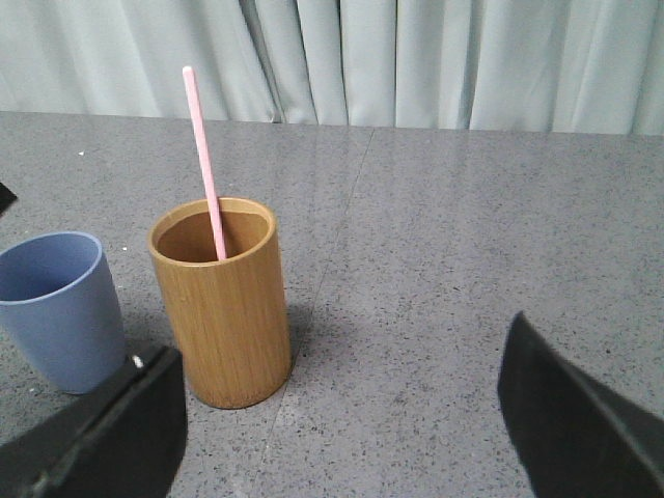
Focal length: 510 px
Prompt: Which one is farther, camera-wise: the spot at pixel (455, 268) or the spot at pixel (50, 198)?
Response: spot at pixel (50, 198)

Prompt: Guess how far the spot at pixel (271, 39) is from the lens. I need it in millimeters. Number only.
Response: 728

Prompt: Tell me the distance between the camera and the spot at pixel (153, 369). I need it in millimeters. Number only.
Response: 99

